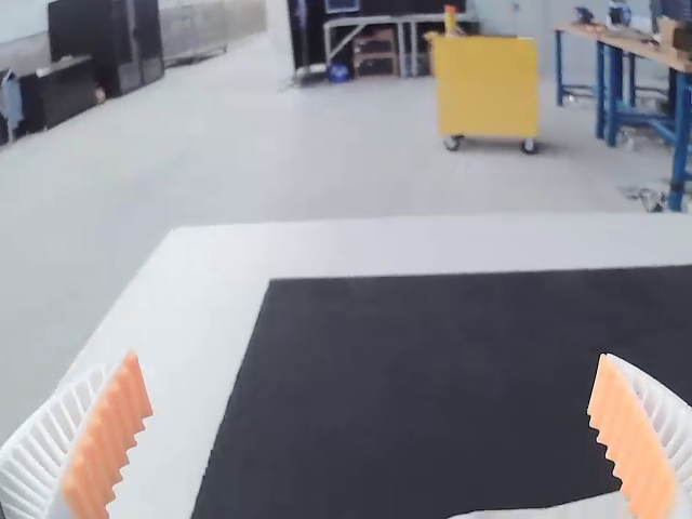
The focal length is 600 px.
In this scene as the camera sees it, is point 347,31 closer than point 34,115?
No

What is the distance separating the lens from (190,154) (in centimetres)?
440.9

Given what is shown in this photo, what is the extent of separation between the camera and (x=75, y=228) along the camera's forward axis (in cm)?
320.3

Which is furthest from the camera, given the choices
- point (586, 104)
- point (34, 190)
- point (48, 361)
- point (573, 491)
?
point (586, 104)

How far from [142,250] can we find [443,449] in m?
2.655

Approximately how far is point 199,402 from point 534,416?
361mm

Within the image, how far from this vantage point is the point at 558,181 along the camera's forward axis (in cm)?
349.8

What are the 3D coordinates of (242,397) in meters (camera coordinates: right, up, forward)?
(-0.143, -0.139, 0.629)

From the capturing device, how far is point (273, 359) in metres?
0.692

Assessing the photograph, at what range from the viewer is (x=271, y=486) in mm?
509

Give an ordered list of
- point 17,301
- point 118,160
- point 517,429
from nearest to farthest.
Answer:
point 517,429, point 17,301, point 118,160

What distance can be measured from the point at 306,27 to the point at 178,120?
7.681 feet

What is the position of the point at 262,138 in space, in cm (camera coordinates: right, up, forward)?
(-88.5, 104.9, 461.3)

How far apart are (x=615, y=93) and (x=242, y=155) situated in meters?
2.900

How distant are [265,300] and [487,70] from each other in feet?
11.363

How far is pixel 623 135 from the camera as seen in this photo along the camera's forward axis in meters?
4.348

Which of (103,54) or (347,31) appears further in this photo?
(347,31)

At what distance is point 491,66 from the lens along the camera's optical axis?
382.0cm

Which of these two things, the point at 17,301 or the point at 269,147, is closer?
the point at 17,301

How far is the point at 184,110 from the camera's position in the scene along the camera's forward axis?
19.689 ft

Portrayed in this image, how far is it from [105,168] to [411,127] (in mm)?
2533

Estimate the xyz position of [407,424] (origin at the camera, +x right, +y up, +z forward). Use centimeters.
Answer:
(3.4, -15.4, 58.1)

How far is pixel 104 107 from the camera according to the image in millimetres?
6488
